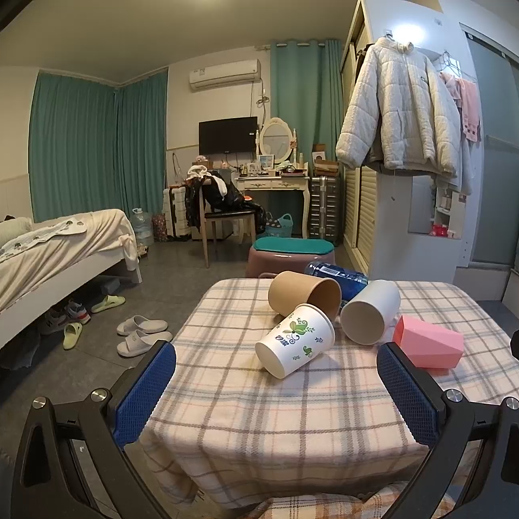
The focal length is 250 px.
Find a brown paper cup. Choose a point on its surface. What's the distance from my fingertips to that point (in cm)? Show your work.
Where the fingertips would meet: at (275, 337), depth ≈ 13.1 cm
Brown paper cup: at (304, 292), depth ≈ 33.3 cm
Forward = object depth − fingertip depth = 33.3 − 13.1 = 20.2 cm
Right of the fingertips ≈ 4.0 cm
Down from the fingertips ≈ -0.9 cm
Straight-line distance = √(forward² + right² + down²) = √(20.2² + 4.0² + (-0.9)²) = 20.6 cm
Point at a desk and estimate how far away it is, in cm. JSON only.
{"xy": [276, 423], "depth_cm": 22.0}
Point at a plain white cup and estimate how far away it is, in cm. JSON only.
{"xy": [369, 311], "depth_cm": 31.1}
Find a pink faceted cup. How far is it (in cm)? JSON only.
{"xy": [428, 347], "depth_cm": 25.3}
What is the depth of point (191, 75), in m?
2.157
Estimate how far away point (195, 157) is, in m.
2.723
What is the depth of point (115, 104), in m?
2.465
